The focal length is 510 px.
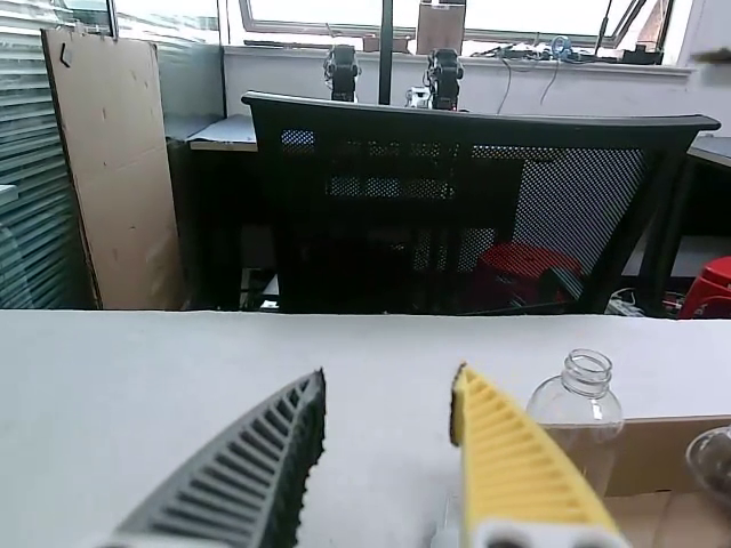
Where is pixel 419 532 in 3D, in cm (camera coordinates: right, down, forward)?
(2.7, 13.5, 27.0)

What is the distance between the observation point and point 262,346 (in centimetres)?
43.0

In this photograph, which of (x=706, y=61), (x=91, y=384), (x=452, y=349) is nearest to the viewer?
(x=91, y=384)

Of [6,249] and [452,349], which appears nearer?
[452,349]

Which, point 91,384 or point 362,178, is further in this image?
point 362,178

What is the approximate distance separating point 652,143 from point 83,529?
55.1 centimetres

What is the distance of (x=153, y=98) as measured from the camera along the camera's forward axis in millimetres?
1235

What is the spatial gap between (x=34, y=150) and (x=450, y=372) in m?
0.872

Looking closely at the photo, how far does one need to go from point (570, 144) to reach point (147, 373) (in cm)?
42.4

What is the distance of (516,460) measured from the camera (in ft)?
0.334

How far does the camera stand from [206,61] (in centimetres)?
168.7

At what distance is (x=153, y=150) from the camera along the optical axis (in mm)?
1236

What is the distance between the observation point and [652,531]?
270 millimetres

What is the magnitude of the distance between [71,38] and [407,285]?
0.749m

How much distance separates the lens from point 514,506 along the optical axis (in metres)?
0.090

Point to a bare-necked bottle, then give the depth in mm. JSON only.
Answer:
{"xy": [577, 412], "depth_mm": 217}

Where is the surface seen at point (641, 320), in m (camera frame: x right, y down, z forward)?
(0.262, 0.044, 0.496)

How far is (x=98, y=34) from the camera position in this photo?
3.369 feet
